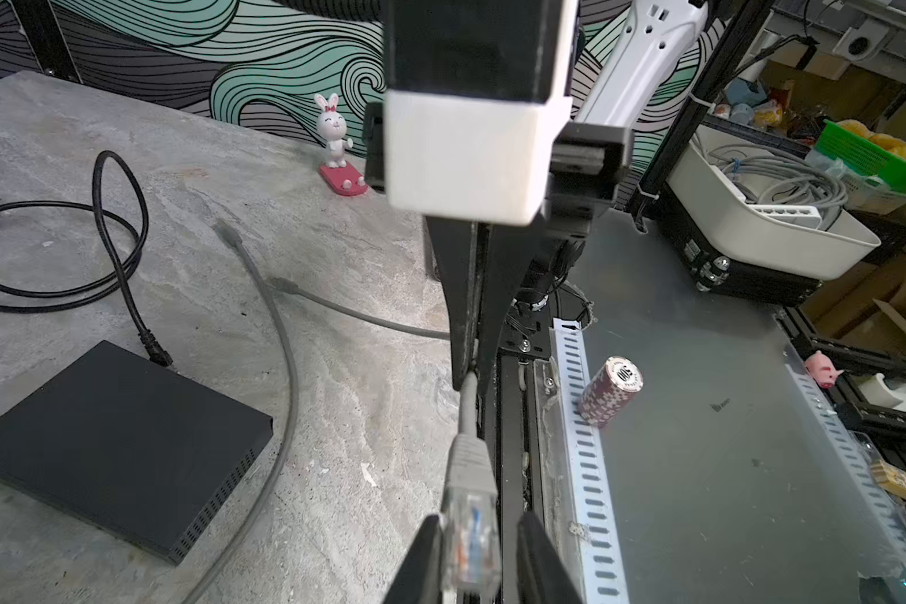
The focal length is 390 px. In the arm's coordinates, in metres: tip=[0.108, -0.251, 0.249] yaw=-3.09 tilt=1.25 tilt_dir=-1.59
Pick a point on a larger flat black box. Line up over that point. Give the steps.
Larger flat black box: pixel (112, 448)
Where the gripper would land: (475, 531)
Error right in the picture ≈ -0.221 m
Error up in the picture ≈ 0.101 m
Picture right, in the arm's axes = (cos(yaw), sin(yaw)) = (cos(-3.09), sin(-3.09)) = (-0.999, -0.052)
Picture up, in the arm's axes = (-sin(yaw), cos(yaw)) = (0.052, -0.999)
Move = error right × picture right + error up × picture up = -0.221 × (-0.999, -0.052) + 0.101 × (0.052, -0.999) = (0.226, -0.089) m
Target = tip + move = (0.108, -0.251) + (0.226, -0.089) = (0.334, -0.340) m
Length of the move = √(0.226² + (-0.089)²) = 0.243 m
Already lined up (within 0.02 m)? 0.243 ≥ 0.02, so no
